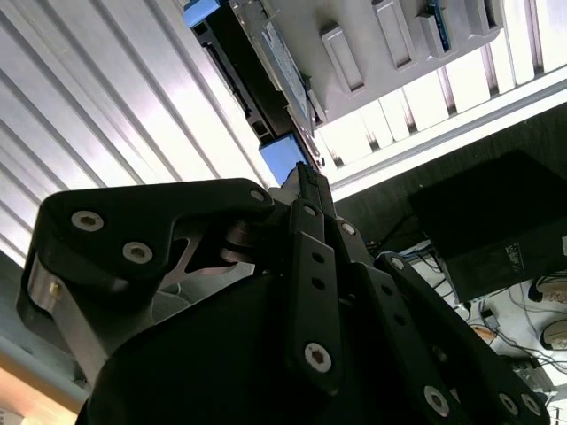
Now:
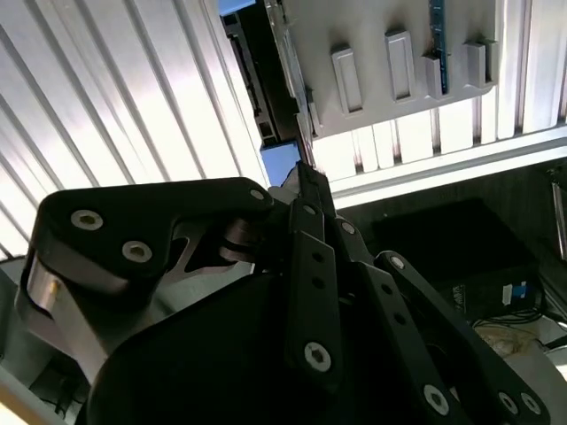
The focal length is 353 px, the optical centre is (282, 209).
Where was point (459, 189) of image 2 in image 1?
[494, 143]
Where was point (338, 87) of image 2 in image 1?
[335, 68]
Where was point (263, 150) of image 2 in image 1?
[262, 148]
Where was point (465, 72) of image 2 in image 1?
[466, 22]
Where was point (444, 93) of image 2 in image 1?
[446, 50]
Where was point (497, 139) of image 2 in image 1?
[516, 85]
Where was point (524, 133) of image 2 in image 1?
[545, 72]
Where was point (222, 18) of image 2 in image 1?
[193, 29]
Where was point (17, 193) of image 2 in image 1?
hidden
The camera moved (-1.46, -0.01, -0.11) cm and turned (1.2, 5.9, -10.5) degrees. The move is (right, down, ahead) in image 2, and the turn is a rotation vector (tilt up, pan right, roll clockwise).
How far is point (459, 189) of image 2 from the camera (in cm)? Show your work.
In image 1: (494, 143)
Lens distortion: small
Without the rotation = (494, 143) rotated by (-1.2, -5.9, 10.5) degrees = (454, 188)
Disparity in x = 454 − 459 = -5 px, too small to triangulate
Depth by eye ≈ 129.0 cm
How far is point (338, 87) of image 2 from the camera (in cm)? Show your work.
In image 1: (335, 68)
Lens distortion: small
Without the rotation = (335, 68) rotated by (-1.2, -5.9, 10.5) degrees = (322, 87)
Disparity in x = 322 − 338 = -16 px
Pixels from centre = 322 − 282 = 40 px
Depth = (focal length × move right − pixels from centre × move ahead) ÷ disparity = (353 × (-1.46) − 40 × (-0.11)) ÷ (-16) = (-515.38 − (-4.4)) ÷ (-16) = -510.98 ÷ (-16) = 31.9 cm
